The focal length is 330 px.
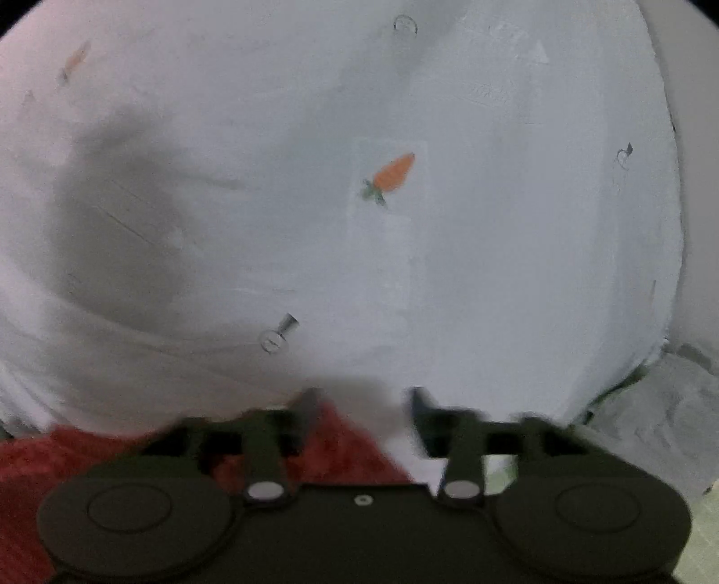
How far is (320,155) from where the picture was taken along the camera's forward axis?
1.024 ft

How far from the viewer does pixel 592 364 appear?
15.09 inches

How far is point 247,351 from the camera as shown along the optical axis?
35.2 centimetres

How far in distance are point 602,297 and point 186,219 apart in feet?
1.705

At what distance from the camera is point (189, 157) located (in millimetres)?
300

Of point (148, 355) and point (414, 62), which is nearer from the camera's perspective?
point (414, 62)

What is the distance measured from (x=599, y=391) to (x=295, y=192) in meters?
0.495

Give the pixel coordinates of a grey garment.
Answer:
(661, 404)

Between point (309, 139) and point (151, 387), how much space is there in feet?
1.144

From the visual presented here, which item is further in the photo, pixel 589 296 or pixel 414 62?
pixel 589 296

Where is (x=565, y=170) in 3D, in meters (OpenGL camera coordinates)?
(0.237, 0.169, -0.318)

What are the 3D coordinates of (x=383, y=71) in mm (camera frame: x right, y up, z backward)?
(19, 260, -291)

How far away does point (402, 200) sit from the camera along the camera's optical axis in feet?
1.068

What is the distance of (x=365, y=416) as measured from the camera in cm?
37.3

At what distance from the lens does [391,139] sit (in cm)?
31.1

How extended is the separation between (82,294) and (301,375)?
0.319 m

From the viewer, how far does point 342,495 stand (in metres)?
0.057

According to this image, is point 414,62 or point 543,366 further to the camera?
point 543,366
